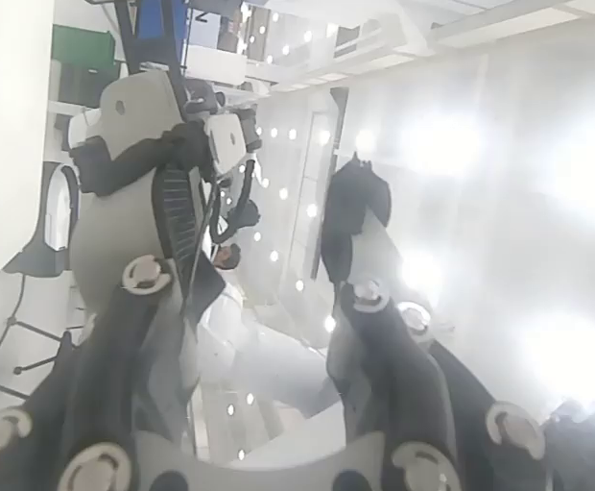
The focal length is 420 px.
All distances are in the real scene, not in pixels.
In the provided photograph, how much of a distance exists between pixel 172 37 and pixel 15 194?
1.708 feet

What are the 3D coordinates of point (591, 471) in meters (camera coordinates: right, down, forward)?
(0.323, 0.242, 0.539)

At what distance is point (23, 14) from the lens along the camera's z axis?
542mm

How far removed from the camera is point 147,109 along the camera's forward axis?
0.460 feet

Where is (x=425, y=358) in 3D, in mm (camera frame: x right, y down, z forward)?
(23, 20, 85)

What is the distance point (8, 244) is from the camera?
0.624m

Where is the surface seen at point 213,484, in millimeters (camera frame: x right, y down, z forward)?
(-12, 33, 66)

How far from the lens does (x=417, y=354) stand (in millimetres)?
85

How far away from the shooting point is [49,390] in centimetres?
7.8

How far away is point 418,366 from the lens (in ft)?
0.270

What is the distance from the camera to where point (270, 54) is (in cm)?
622.0

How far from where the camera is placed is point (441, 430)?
73mm

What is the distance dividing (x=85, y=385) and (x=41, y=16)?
2.488 feet

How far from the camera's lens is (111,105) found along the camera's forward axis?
145 millimetres
